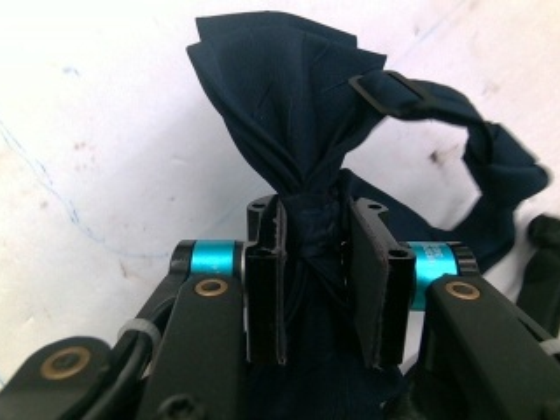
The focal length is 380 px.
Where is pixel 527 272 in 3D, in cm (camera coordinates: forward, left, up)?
(13.1, -8.5, -2.1)

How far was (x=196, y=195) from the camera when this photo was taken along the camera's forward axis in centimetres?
14.3

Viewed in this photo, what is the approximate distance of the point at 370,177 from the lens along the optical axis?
14.4cm

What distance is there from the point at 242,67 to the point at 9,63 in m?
0.130

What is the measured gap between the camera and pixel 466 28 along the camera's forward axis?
0.161m

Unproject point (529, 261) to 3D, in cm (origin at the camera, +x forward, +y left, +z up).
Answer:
(13.2, -8.7, -1.8)

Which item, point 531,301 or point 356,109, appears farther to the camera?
point 531,301

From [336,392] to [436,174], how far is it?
9.6cm

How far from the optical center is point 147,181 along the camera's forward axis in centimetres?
14.4

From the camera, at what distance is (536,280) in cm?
12.7

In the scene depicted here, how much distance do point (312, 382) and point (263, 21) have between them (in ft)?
0.264

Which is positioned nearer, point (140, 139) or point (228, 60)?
point (228, 60)

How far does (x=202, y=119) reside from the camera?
150mm

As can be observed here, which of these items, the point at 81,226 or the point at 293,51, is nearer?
the point at 293,51

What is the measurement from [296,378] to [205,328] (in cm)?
3.5

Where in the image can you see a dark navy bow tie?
(291,105)

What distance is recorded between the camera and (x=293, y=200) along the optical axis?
0.079 m

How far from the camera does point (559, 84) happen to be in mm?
155
